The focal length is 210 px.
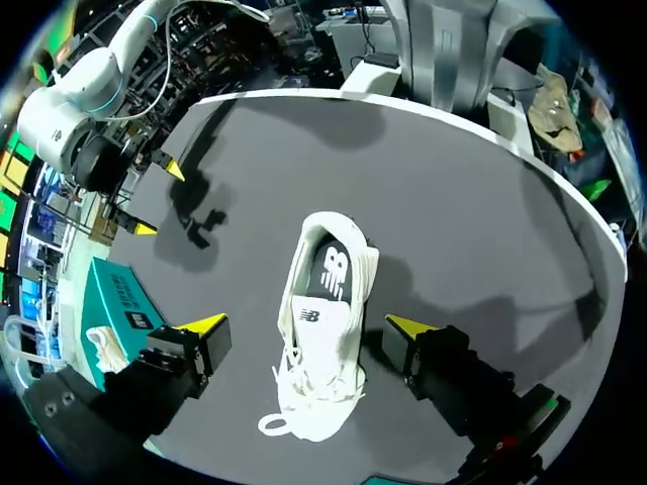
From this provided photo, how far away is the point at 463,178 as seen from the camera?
0.913ft

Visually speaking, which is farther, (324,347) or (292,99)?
(292,99)

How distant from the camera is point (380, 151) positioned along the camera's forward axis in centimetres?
33.2

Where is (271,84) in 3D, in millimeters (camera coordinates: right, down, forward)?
(-470, -1651, 1763)

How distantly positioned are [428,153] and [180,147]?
0.690m

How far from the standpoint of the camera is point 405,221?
28.8 cm

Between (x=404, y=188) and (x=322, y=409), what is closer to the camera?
(x=322, y=409)

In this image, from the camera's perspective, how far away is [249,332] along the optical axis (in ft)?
0.995

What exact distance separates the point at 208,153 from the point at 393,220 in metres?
0.471

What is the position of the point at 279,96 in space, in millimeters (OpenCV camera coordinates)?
(-97, -382, 463)

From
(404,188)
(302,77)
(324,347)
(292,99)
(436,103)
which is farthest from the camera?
(302,77)

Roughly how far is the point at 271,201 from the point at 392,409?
38.3cm

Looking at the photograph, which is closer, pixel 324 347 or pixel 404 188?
pixel 324 347

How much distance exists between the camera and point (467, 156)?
0.285 metres

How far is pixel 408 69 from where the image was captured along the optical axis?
496 millimetres

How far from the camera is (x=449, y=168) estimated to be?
289mm

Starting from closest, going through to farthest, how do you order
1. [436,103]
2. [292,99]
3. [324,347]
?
[324,347]
[292,99]
[436,103]

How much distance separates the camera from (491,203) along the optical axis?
9.97 inches

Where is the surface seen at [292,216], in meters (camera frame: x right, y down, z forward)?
(-0.038, -0.040, 0.341)

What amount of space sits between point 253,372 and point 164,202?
1.593ft

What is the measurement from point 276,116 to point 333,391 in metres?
0.526

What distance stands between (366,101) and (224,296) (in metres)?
0.473

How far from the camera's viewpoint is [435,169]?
11.67 inches
